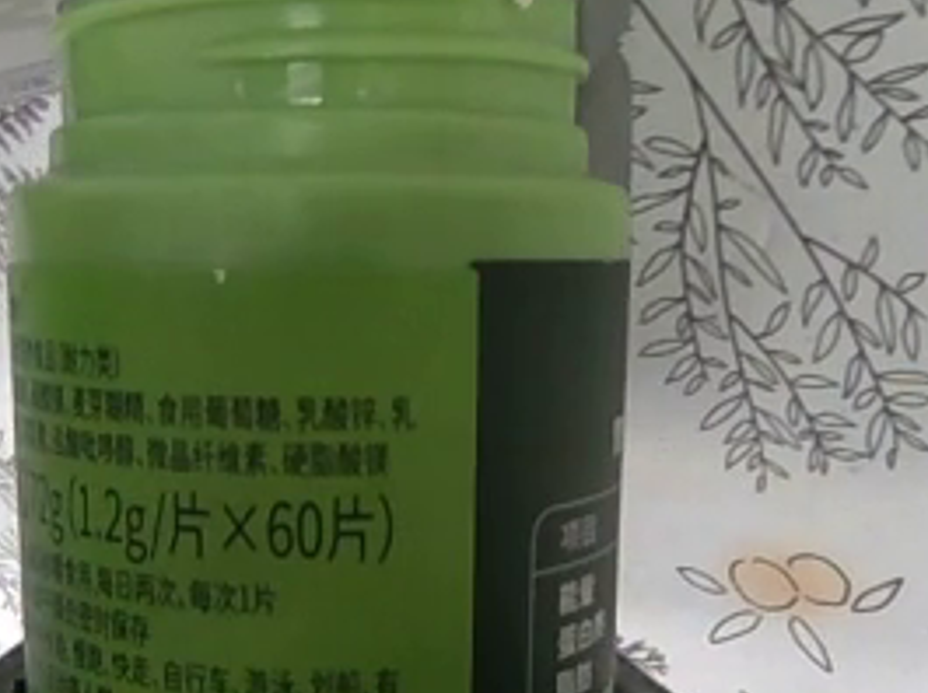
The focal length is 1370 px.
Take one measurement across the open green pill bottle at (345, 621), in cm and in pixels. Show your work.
Actual size ≈ 4.5 cm
Opposite edges: (26, 621), (614, 621)
Apparent size = 614 − 26 = 588 px
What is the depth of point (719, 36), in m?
0.133
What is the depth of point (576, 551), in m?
0.098
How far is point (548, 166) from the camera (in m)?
0.095
